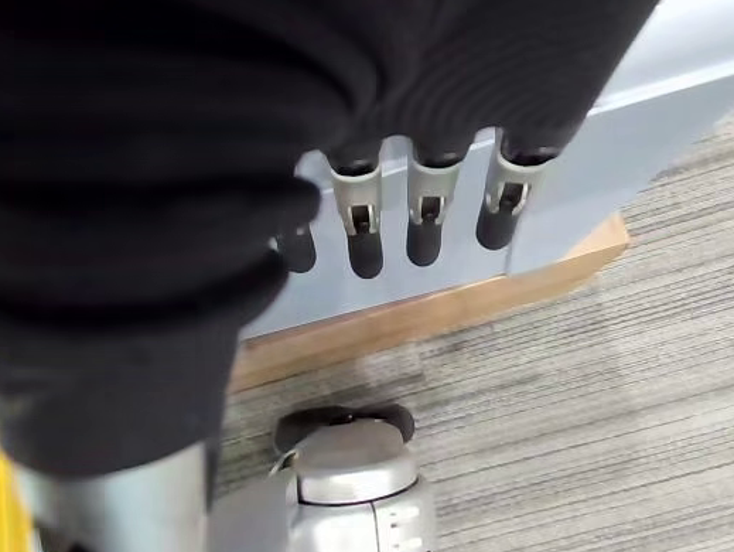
Along the camera's viewing axis, the spot at (573, 87) is 8.9 cm out.
The spot at (408, 299) is at a depth of 42.7 cm.
The distance between the camera and the spot at (573, 372) comes out to 57.1 cm.
Out of the spot at (502, 147) and the spot at (607, 108), the one further from the camera is the spot at (607, 108).
In camera coordinates, the spot at (164, 544) has a depth of 9.2 cm.
